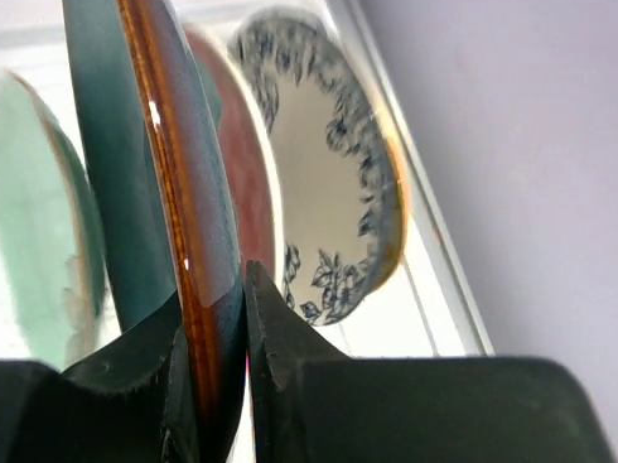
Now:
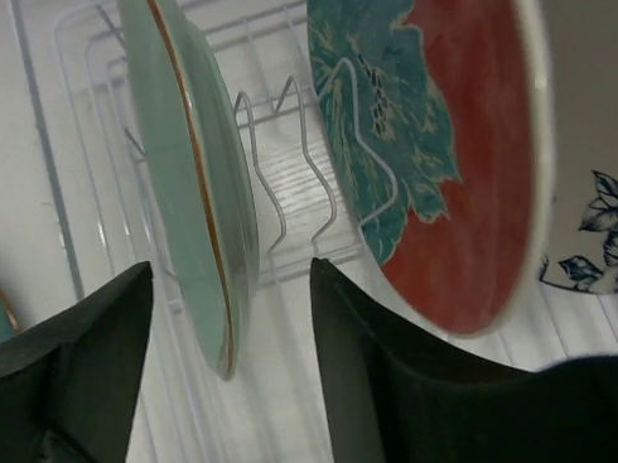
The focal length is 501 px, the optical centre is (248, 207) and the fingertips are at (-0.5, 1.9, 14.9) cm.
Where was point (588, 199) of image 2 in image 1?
[316, 267]
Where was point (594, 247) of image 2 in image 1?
[318, 297]
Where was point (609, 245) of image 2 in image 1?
[325, 296]
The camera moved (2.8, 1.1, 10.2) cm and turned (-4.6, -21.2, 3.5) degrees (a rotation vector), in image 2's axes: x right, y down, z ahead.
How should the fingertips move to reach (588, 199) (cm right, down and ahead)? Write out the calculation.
Same point in image 1: (316, 267)
Lens distortion: too large to triangulate
Depth: about 21.2 cm
Right of the camera: about 14.6 cm
Down from the camera: about -0.3 cm
From the fingertips = (right, down, depth) - fingertips = (14.6, -0.3, 21.2) - (-0.5, 1.9, 14.9) = (15.1, -2.2, 6.3) cm
Between the fingers? no
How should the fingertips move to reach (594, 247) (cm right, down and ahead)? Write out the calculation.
Same point in image 1: (318, 297)
Lens distortion: too large to triangulate
Depth: about 21.0 cm
Right of the camera: about 14.7 cm
Down from the camera: about 1.7 cm
From the fingertips = (right, down, depth) - fingertips = (14.7, 1.7, 21.0) - (-0.5, 1.9, 14.9) = (15.2, -0.2, 6.1) cm
Between the fingers? no
